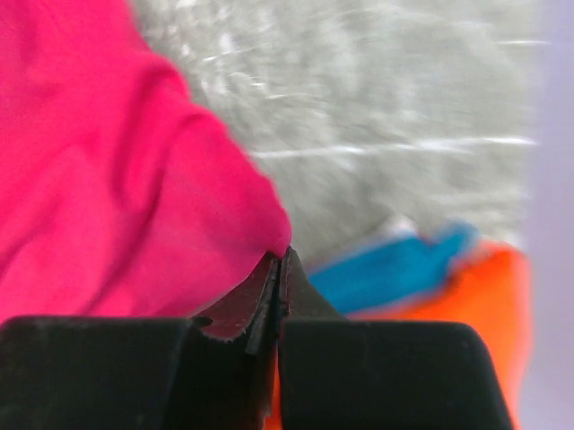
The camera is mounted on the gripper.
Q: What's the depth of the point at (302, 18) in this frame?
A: 17.7 cm
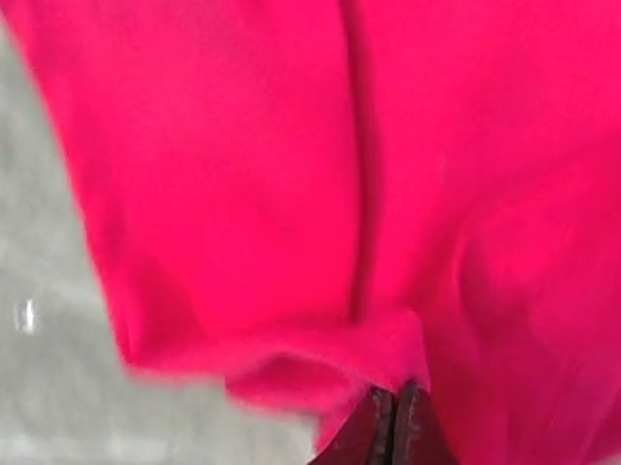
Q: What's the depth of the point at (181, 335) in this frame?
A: 20.8 cm
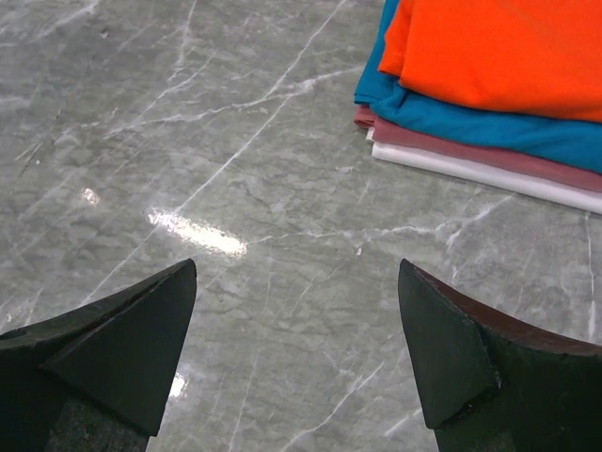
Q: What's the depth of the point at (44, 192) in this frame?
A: 35.7 cm
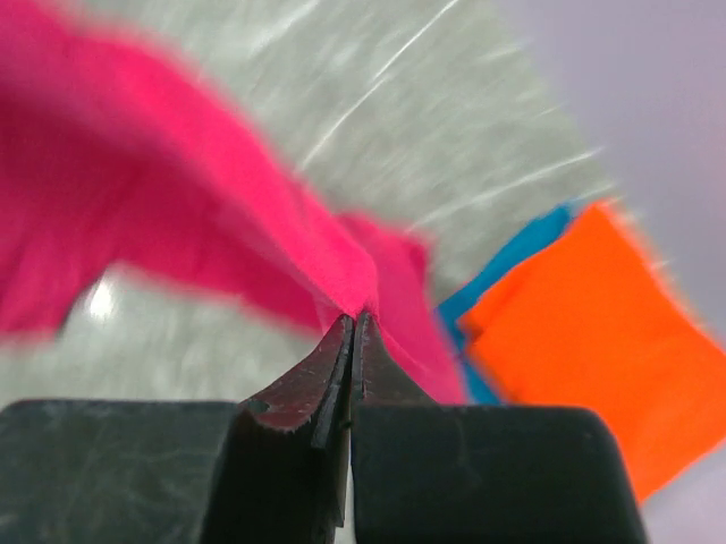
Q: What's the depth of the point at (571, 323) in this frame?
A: 42.3 cm
